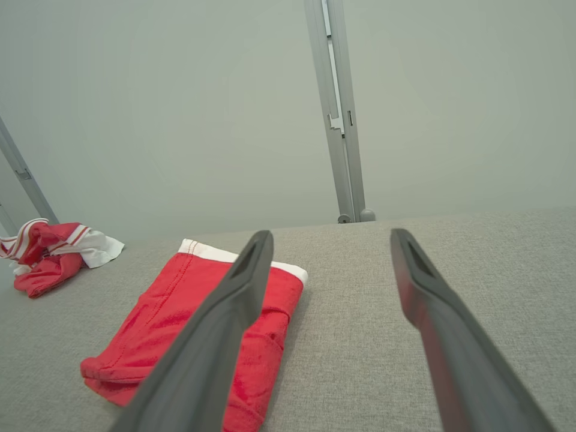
From this vantage point, how far off is pixel x=538, y=345 in mm? A rough figure will do. -> 202 millimetres
Distance of pixel x=538, y=345 relative to pixel x=200, y=194 in mm? A rough figure will do. -> 758 millimetres
Which is at a greater distance from the camera, pixel x=200, y=194 or pixel x=273, y=116? -> pixel x=200, y=194
What's the as-the-crow-flies distance from pixel x=306, y=231 to pixel x=273, y=116 in mm? A rough figure will do. -> 347 millimetres
how much deeper in the frame is pixel x=113, y=195 than pixel x=332, y=358
Give it in mm. A rough figure will do. -> 650 millimetres
